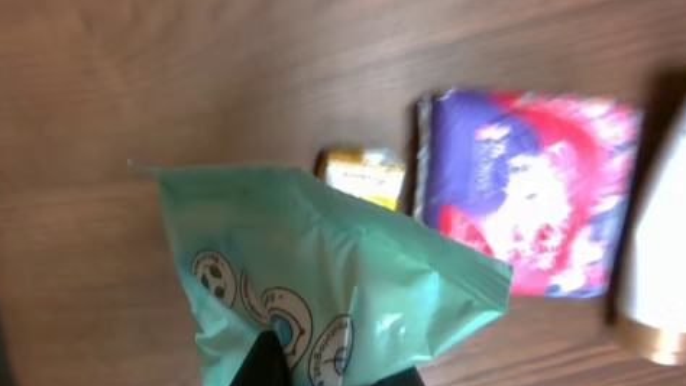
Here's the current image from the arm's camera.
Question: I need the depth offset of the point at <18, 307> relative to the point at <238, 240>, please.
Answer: 24.8 cm.

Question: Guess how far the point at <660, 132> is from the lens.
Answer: 35.7 cm.

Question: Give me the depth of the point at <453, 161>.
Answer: 29.4 cm.

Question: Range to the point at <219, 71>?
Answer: 32.5 cm.

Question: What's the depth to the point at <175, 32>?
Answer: 31.9 cm.

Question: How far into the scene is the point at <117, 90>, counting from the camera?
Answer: 32.2 cm.

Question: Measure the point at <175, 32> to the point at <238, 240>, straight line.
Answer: 27.1 cm.

